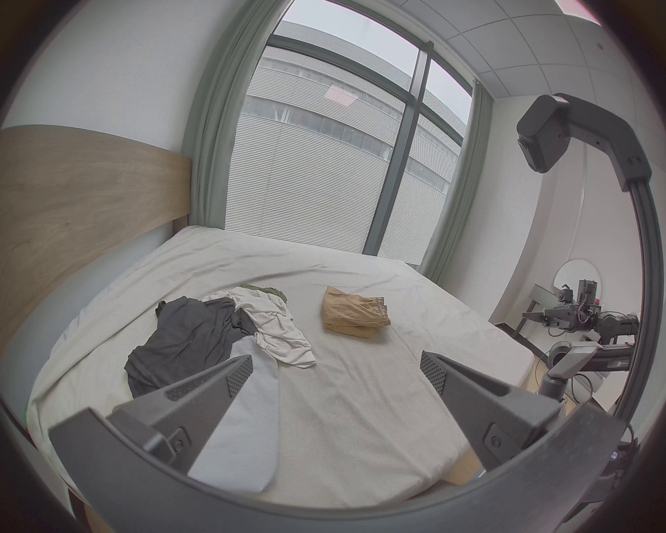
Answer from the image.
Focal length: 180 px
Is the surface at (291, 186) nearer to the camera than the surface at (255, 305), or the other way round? surface at (255, 305)
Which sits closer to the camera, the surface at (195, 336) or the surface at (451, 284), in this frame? surface at (195, 336)
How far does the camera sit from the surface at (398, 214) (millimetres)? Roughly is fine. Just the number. 1672
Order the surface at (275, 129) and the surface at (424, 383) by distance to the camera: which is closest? surface at (424, 383)
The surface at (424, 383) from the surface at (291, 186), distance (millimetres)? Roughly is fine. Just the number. 1452
